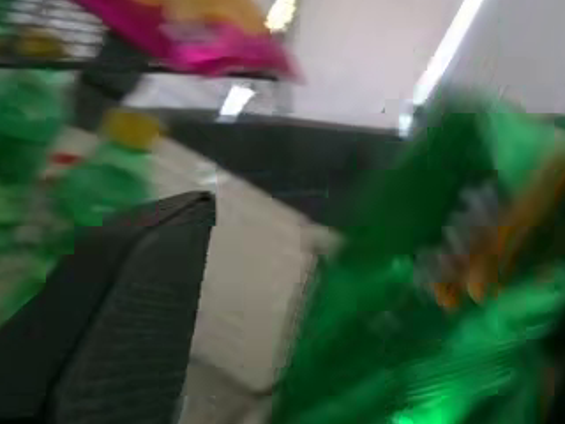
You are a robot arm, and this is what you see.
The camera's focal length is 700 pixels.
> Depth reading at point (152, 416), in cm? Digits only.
8.3
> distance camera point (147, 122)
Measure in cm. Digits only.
40.7
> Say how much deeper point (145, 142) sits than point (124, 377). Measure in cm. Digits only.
33.2
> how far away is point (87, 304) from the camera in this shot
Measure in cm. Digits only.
7.1
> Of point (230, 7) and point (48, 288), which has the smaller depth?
point (48, 288)
